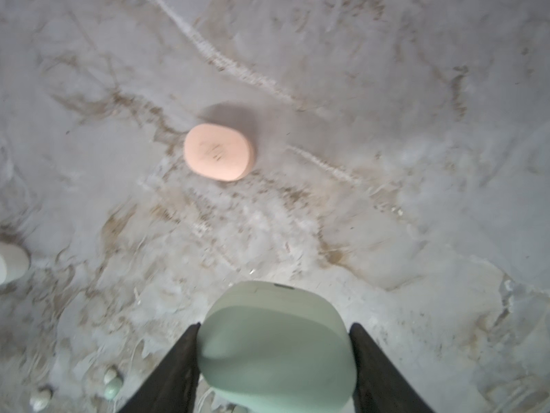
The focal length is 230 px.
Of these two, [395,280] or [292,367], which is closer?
[292,367]

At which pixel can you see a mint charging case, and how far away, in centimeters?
(277, 347), 7.7 centimeters

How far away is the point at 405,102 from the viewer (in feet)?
0.586

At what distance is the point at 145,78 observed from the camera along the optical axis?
0.224 metres

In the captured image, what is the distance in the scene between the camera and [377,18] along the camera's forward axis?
0.579 ft

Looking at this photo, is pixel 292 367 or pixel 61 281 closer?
pixel 292 367

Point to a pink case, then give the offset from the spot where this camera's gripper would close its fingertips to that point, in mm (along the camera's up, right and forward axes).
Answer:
[219, 151], offset (92, -45, 93)

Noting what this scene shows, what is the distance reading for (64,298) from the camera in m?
0.278

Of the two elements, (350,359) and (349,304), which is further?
(349,304)

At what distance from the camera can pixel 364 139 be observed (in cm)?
18.8

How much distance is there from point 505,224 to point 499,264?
2.9 cm

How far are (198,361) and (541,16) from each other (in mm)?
282

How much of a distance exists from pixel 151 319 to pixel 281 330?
0.774 feet

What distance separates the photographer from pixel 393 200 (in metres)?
0.188

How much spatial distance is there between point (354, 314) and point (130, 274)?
23.5 centimetres

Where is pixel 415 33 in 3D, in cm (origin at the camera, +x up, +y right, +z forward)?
(12.2, 10.6, 17.2)

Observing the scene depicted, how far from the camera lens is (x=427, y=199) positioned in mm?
183

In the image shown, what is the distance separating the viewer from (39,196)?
10.59 inches

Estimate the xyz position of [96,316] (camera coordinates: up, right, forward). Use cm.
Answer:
(-12.0, -20.8, 27.1)
